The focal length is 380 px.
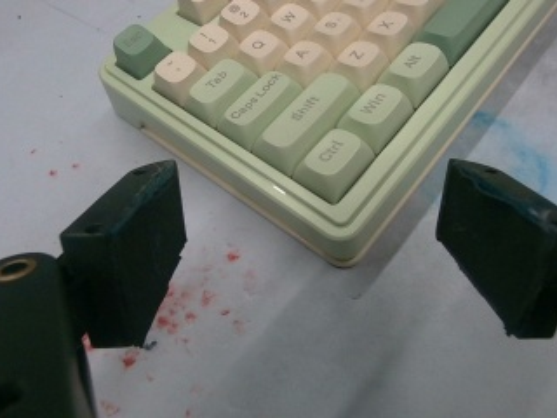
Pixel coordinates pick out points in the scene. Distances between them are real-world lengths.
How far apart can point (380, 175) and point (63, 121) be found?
0.578ft

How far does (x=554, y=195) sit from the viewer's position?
0.411 ft

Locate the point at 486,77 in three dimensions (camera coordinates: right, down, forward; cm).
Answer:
(7.8, -4.9, 13.7)

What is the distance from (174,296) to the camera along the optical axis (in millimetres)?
140

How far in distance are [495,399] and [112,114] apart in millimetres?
205

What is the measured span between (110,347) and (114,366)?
0.063 m

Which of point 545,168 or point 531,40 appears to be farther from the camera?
point 531,40

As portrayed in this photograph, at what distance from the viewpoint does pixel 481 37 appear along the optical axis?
0.454 ft

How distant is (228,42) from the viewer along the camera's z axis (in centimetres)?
15.4

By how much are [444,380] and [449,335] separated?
0.013 meters

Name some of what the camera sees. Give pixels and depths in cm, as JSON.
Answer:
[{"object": "keyboard", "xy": [315, 96], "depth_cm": 13.2}, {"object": "Ctrl key", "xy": [333, 159], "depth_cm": 11.8}, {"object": "white table", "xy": [11, 105], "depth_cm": 22.6}]

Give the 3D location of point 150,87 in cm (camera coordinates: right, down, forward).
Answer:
(-5.3, -5.0, 16.0)

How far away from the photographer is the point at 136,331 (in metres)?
0.080

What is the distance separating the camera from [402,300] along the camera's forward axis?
0.121 metres

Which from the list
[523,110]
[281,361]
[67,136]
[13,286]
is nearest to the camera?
[13,286]

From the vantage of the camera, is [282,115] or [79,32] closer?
[282,115]

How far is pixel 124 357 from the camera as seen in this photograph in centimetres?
13.4

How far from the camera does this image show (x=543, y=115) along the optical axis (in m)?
0.141
